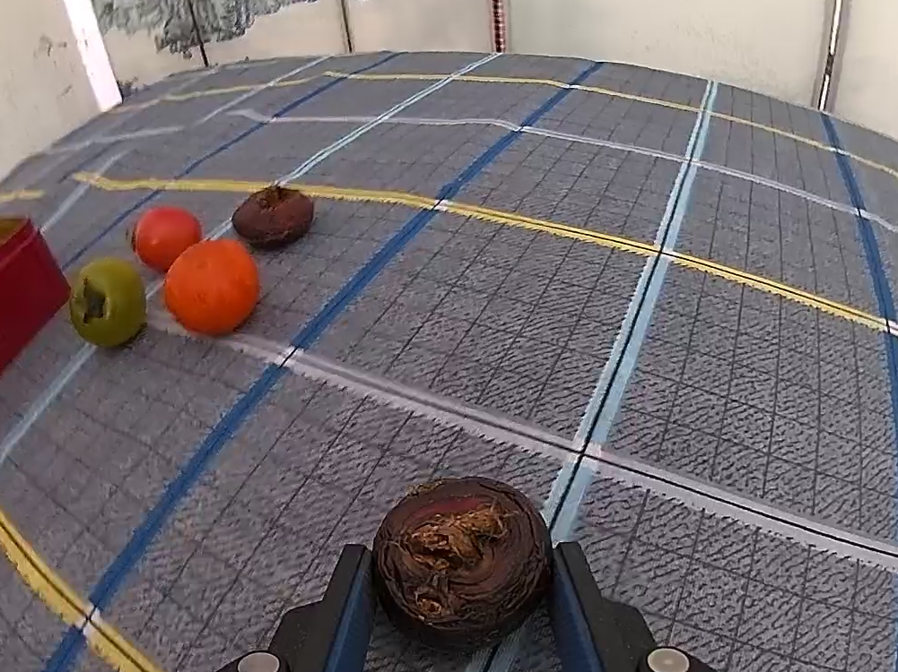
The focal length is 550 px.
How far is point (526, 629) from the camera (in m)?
0.121
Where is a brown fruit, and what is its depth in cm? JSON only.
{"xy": [465, 547], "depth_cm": 10.6}
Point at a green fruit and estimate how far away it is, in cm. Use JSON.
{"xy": [106, 297], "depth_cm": 18.3}
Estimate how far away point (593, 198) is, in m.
0.243
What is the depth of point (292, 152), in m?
0.316
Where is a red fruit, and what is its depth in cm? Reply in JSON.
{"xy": [166, 232], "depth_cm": 22.2}
